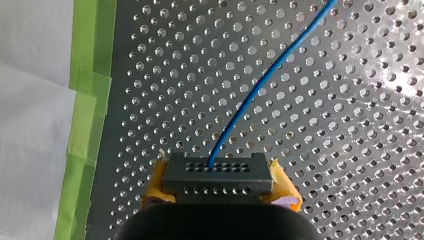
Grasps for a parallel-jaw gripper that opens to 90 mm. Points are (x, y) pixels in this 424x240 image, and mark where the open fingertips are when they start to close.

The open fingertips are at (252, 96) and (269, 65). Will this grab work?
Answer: No

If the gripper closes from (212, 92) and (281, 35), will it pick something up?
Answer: No

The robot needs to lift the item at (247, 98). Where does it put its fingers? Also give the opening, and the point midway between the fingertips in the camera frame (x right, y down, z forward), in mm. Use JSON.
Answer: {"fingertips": [[247, 71], [274, 91]], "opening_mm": 27, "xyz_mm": [38, -37, 237]}

